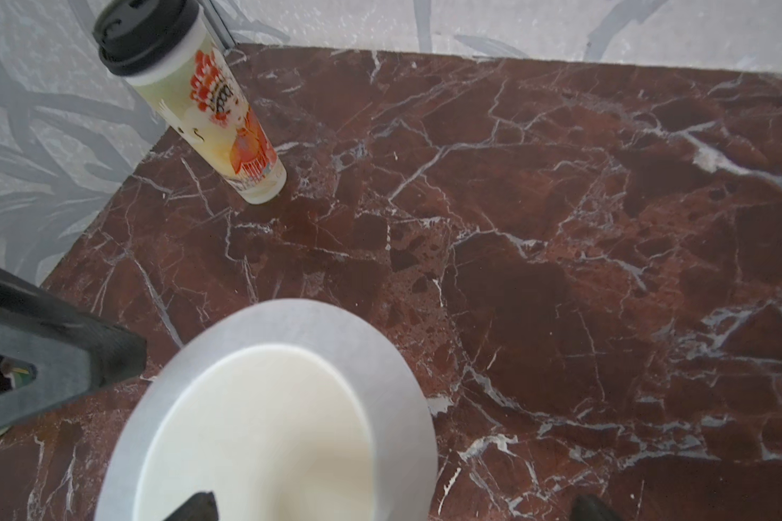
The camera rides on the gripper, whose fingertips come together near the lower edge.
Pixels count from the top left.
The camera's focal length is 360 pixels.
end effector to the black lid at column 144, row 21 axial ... 26.5 cm.
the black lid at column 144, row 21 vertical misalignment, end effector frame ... 14.6 cm up.
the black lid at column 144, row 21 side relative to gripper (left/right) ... Left.
